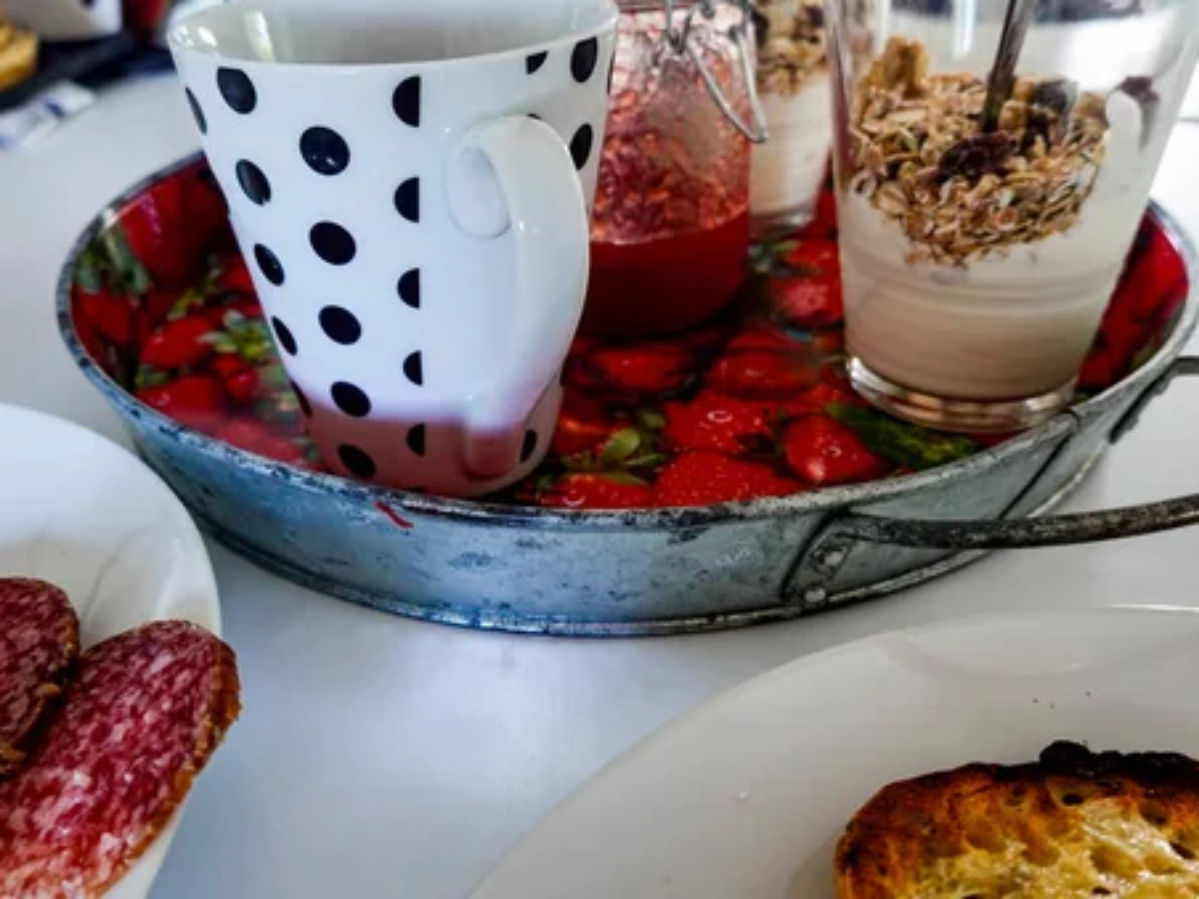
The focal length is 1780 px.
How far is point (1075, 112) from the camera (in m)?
0.40
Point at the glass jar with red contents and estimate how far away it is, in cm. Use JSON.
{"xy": [661, 88], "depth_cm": 45.8}
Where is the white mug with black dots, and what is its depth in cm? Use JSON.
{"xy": [409, 208], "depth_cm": 34.8}
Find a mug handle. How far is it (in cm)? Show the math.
Location: (534, 277)
Edges: (505, 473), (537, 120)
Span in pixels = √((537 - 505)² + (473 - 120)²) = 354 px
True span ≈ 6.9 cm
Distance from the camera = focal length × true span / span in pixels = 1780 × 6.9 / 354 = 34.7 cm
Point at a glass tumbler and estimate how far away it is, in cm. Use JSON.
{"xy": [1062, 133], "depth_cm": 39.9}
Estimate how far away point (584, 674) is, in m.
0.35
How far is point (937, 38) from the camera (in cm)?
41.8
